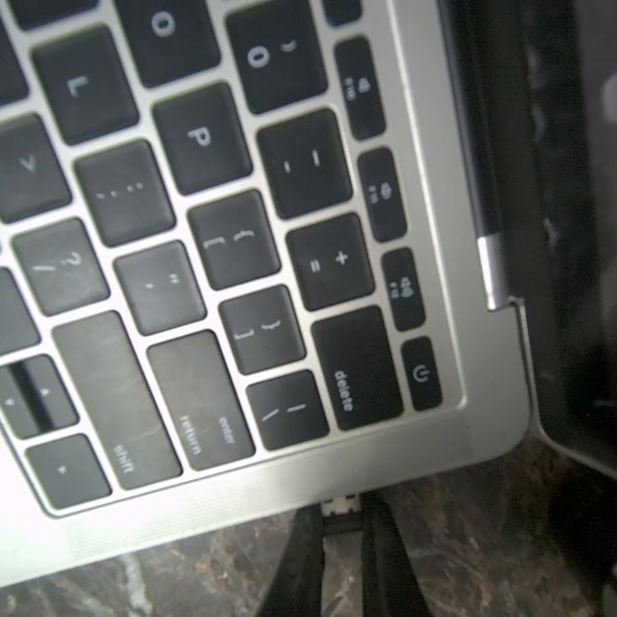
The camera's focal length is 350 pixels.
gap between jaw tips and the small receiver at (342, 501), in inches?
0.3
